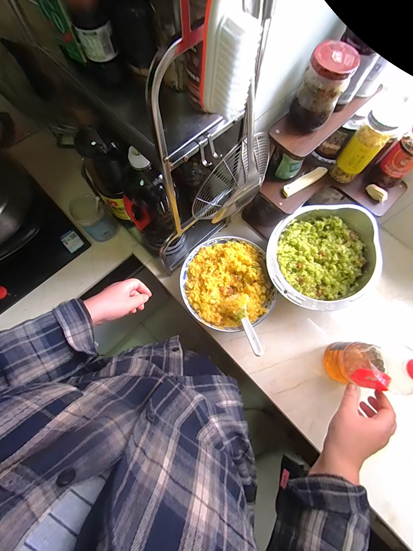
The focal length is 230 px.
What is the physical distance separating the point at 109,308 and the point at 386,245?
74.2 cm

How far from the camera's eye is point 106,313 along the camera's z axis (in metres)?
0.395

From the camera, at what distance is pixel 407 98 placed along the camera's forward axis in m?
0.501

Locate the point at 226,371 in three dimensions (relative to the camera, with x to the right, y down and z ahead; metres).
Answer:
(0.120, 0.576, 1.379)

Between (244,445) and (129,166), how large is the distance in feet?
1.610

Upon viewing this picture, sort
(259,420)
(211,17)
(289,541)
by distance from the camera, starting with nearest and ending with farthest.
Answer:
(211,17) → (289,541) → (259,420)

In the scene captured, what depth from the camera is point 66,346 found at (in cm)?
35.3

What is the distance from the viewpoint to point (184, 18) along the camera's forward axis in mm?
191

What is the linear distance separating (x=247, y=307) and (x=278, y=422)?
94.1 cm

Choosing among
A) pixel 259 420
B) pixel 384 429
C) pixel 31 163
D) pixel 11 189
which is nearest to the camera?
pixel 384 429

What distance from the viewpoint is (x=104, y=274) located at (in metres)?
0.606

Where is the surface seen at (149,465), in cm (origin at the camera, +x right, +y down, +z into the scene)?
(-4.9, 16.3, 19.7)

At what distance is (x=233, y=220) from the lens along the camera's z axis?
66.3cm

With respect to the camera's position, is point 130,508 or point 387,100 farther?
point 387,100

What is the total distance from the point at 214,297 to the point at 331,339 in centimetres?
30.9

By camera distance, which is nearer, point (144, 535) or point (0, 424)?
point (144, 535)

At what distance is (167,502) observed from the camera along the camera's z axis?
0.592 feet

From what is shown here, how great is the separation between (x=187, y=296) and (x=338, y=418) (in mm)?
353

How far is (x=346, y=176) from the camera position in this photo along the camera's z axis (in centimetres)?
52.0

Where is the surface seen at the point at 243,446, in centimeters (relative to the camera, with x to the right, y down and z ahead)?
(5.7, 26.2, 35.2)

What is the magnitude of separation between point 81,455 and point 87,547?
5.0 centimetres

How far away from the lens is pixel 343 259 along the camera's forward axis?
0.542 m

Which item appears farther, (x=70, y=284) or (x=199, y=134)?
(x=70, y=284)
